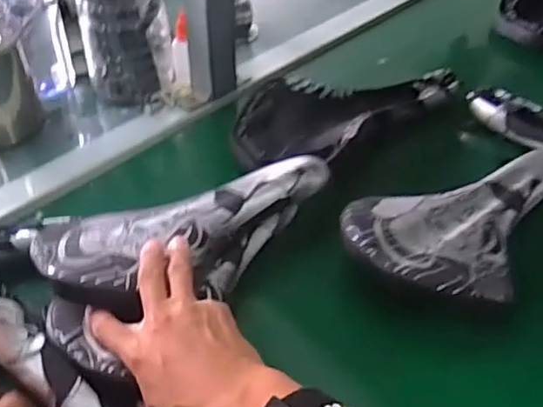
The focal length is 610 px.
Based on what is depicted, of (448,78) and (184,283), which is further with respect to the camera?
(448,78)

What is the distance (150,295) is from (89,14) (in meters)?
0.388

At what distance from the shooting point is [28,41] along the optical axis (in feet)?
2.319

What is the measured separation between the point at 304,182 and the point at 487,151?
0.281 meters

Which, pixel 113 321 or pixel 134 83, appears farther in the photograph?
pixel 134 83

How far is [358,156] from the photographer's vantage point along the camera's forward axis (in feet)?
2.427

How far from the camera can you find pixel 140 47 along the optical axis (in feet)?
2.231

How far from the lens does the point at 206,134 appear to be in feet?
2.674

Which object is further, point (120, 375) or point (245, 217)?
point (245, 217)

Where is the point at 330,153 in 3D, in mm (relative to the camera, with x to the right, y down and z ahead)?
(53, -47, 591)

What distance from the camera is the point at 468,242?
503 mm

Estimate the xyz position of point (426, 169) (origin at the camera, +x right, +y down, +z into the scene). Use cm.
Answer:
(17.6, -3.9, 74.3)

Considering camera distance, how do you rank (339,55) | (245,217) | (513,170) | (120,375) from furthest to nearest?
(339,55) > (513,170) > (245,217) > (120,375)

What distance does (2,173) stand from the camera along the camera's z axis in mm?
679

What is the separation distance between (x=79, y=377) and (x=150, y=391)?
0.053 meters

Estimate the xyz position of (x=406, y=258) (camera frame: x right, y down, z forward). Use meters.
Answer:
(0.097, 0.041, 0.468)

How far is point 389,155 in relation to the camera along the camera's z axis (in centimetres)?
74.3

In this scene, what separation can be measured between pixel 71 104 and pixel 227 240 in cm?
36.0

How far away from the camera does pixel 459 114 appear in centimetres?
71.9

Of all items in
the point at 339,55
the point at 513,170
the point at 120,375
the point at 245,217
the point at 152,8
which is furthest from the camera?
the point at 339,55

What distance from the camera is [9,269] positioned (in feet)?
1.641

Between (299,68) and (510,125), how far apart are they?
0.930ft

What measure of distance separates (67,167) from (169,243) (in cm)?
33.2
